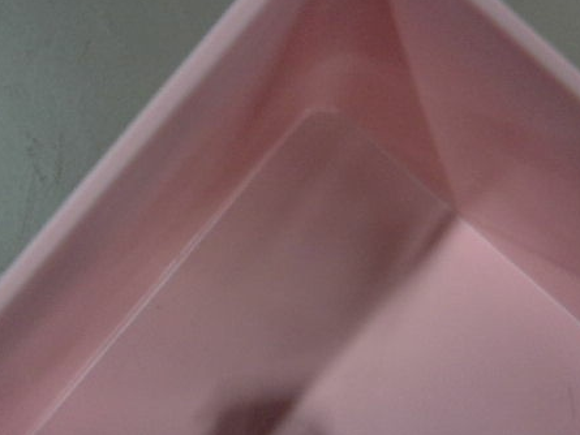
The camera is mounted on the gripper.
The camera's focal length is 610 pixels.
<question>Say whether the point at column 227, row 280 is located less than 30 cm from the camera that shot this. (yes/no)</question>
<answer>Yes.</answer>
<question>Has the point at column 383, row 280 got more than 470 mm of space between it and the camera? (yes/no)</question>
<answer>No.</answer>
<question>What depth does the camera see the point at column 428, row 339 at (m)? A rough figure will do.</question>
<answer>0.19 m.</answer>
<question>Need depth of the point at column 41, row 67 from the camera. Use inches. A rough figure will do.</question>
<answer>8 in.</answer>
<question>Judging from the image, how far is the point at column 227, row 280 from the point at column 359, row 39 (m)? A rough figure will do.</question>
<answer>0.09 m.</answer>
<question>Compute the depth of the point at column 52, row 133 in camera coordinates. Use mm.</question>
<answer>195 mm.</answer>
